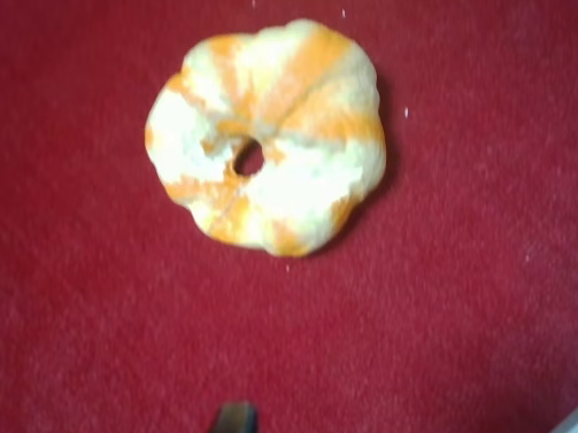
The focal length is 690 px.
1. Estimate how far from the lens the croissant seen at (267, 134) is. I need it in inches. A rough figure will do. Digits only.
12
2. Judging from the image, how far is the croissant seen at (267, 134) from pixel (482, 394) in inches? A rough figure will do. Digits only.
6
3. In this picture, how far from the camera is pixel (457, 311) in inches? A rough figure will do. Digits only.
12
